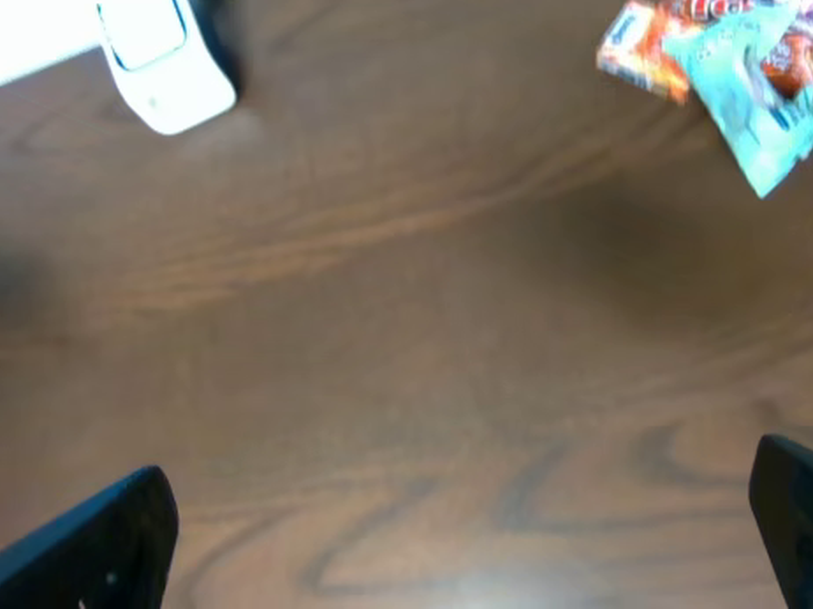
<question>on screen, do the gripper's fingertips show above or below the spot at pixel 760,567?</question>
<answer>above</answer>
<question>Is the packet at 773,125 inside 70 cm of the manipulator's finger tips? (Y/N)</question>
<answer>Y</answer>
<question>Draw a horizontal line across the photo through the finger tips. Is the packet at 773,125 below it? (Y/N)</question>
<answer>N</answer>
